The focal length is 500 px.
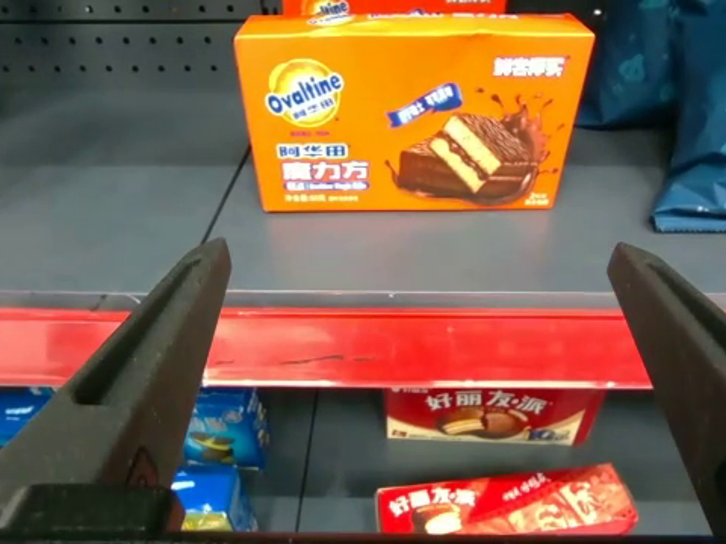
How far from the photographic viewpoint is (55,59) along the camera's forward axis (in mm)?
470

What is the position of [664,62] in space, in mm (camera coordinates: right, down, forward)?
(207, -144, 330)

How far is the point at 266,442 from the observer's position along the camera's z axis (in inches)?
23.76

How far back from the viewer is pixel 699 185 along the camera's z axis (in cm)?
27.1

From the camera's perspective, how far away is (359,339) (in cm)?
24.5

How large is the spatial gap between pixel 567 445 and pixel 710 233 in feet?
1.31

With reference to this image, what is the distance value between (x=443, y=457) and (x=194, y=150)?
0.44 meters

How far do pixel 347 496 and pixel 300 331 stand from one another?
0.39m

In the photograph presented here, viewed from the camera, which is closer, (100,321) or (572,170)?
(100,321)

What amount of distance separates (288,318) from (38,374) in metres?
0.13

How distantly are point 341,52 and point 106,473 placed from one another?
9.04 inches

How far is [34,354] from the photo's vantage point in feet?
0.84

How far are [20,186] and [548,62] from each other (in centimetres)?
34.0

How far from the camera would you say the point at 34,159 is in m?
0.37

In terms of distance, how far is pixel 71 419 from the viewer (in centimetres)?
7.4

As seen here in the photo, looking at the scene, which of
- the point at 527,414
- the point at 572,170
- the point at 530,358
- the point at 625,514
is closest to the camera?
the point at 530,358

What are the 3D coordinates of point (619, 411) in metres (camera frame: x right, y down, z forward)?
(0.330, 0.180, 0.625)

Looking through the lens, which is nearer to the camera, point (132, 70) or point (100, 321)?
point (100, 321)

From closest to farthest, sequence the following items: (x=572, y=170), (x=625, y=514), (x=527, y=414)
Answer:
(x=572, y=170) < (x=625, y=514) < (x=527, y=414)

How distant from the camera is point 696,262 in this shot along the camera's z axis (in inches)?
10.07

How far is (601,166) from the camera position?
0.34 meters

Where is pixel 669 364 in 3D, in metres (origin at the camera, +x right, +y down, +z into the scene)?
(0.061, 0.018, 0.095)
